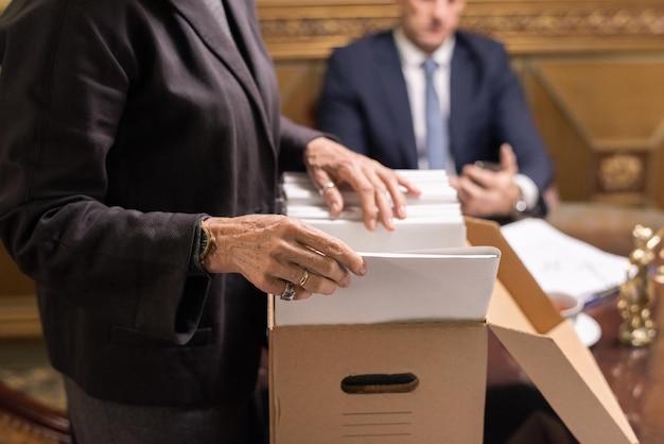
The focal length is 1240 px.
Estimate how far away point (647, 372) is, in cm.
174.7
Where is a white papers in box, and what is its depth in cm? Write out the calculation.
Pixel: (405, 289)
Edge pixels: (276, 314), (496, 270)
Size in the image = √((496 − 276)² + (314 − 270)²) = 224 px
True size ≈ 25.9 cm
Distance = focal length × true size ÷ size in the image = 1240 × 25.9 ÷ 224 = 143.4 cm
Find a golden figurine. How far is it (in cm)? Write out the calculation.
Pixel: (640, 289)
Edge pixels: (633, 345), (647, 227)
Size in the image = √((647 − 633)² + (345 − 227)²) = 119 px
True size ≈ 17.6 cm
Distance = focal length × true size ÷ size in the image = 1240 × 17.6 ÷ 119 = 183.4 cm
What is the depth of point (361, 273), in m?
1.390
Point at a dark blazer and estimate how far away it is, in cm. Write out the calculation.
Pixel: (472, 105)
Edge pixels: (324, 86), (534, 124)
Size in the image = √((534 − 324)² + (124 − 86)²) = 213 px
True size ≈ 52.3 cm
Distance = focal length × true size ÷ size in the image = 1240 × 52.3 ÷ 213 = 304.5 cm
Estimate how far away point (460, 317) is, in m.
1.453
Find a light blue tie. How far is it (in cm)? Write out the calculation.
Pixel: (434, 122)
Edge pixels: (429, 58), (438, 168)
Size in the image = √((438 − 429)² + (168 − 58)²) = 110 px
True size ≈ 26.8 cm
Distance = focal length × true size ÷ size in the image = 1240 × 26.8 ÷ 110 = 302.1 cm
